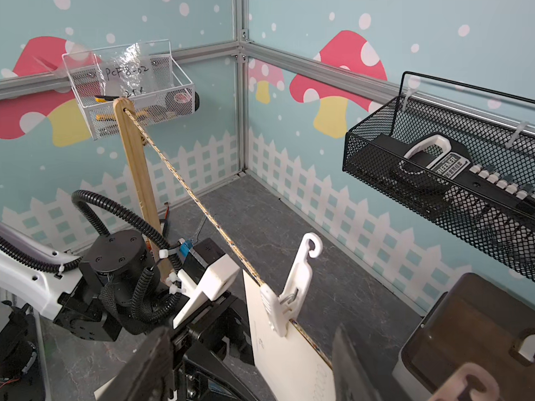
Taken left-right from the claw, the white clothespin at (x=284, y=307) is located 22 millimetres right.
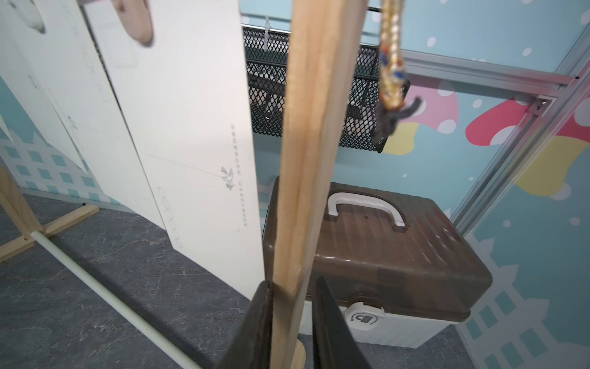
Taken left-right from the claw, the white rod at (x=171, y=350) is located 198 millimetres left.
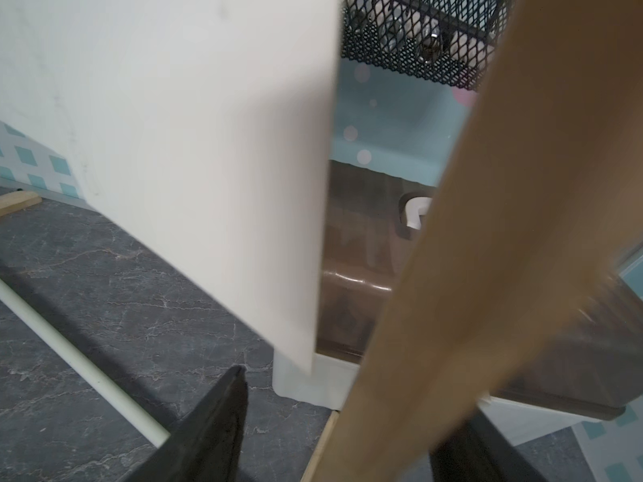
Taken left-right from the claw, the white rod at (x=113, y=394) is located 236 millimetres left.
